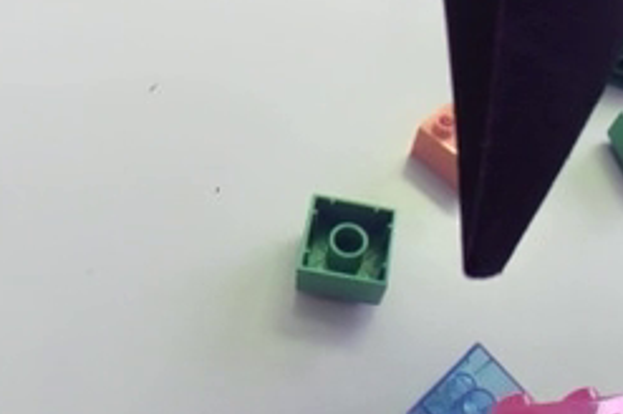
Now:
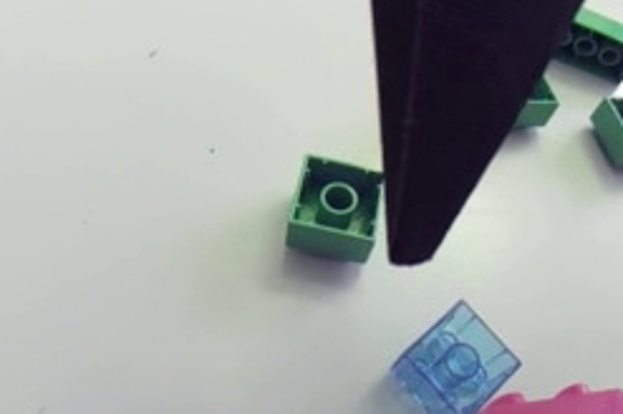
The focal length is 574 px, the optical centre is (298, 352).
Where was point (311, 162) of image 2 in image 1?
[318, 203]
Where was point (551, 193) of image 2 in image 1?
[568, 212]
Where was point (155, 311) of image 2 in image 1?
[164, 362]
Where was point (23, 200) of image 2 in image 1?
[28, 249]
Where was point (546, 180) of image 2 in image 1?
[563, 200]
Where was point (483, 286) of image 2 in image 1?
[499, 321]
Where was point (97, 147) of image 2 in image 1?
[99, 190]
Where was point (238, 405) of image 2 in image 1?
out of view
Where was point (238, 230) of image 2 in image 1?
[246, 274]
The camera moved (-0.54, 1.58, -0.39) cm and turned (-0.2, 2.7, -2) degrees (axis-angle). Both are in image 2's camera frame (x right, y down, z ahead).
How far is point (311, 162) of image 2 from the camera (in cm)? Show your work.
In image 1: (318, 203)
Lens distortion: too large to triangulate
Depth ≈ 20.5 cm
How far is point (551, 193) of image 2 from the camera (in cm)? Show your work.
In image 1: (568, 212)
Lens distortion: too large to triangulate
Depth ≈ 23.6 cm
